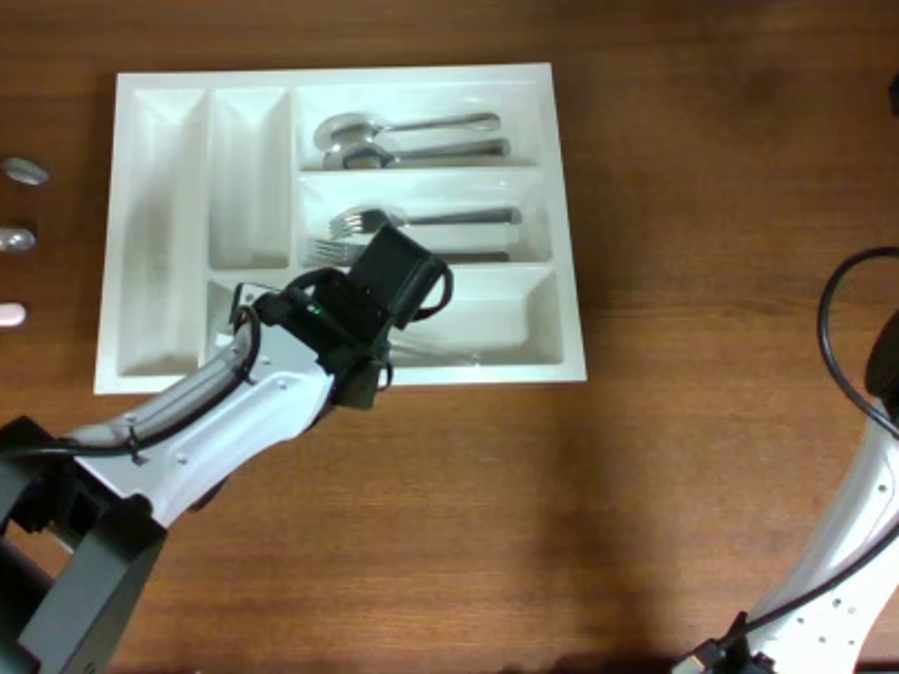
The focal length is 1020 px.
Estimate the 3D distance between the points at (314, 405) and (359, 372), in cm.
4.3
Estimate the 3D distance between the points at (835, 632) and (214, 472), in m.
0.42
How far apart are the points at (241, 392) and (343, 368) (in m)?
0.08
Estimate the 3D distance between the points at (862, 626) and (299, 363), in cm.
40.3
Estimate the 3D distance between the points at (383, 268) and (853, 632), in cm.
38.4
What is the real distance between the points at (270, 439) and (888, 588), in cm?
40.3
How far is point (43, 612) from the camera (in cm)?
44.4
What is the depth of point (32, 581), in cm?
47.6
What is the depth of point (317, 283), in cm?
80.5
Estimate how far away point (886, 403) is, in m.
0.63
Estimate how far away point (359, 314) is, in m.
0.68
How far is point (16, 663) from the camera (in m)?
0.45
